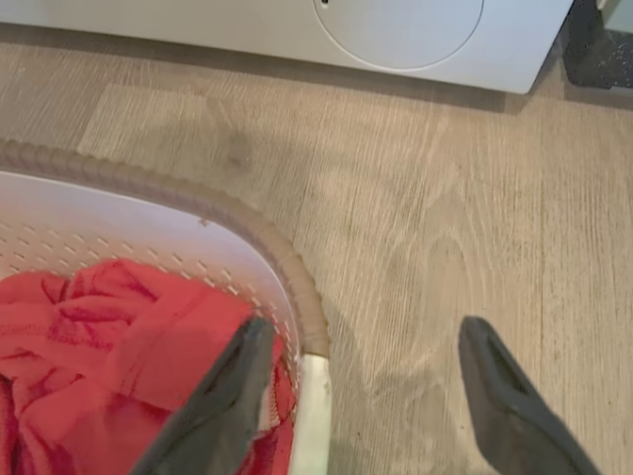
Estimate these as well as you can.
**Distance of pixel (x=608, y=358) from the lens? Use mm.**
~297 millimeters

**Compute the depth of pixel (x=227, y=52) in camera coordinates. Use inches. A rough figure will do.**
~16 inches

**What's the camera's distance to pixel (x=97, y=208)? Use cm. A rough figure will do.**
~22 centimeters

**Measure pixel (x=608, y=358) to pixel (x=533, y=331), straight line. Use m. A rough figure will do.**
~0.05 meters

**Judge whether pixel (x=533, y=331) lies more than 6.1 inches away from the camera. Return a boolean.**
true

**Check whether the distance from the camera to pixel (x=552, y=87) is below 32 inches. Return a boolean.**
true

